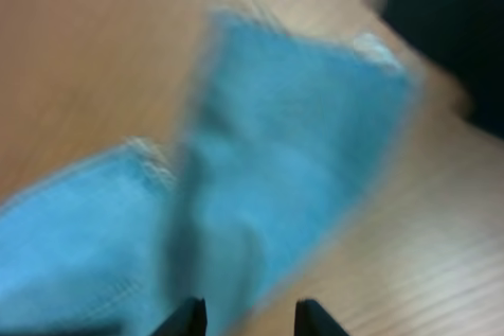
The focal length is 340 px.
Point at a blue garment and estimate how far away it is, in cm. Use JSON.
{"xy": [109, 243], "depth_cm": 32.7}
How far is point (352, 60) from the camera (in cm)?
21.3
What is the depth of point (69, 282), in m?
0.363
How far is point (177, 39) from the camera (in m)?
0.246
